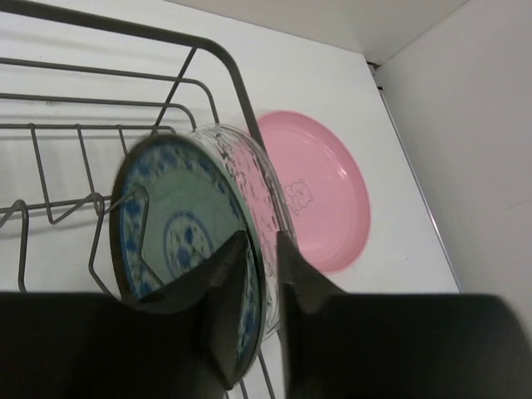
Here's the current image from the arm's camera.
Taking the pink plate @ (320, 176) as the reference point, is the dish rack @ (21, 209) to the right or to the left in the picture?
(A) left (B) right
A
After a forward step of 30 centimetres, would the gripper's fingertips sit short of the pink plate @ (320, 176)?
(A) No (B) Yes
A
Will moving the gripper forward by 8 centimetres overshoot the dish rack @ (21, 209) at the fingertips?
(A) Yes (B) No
A
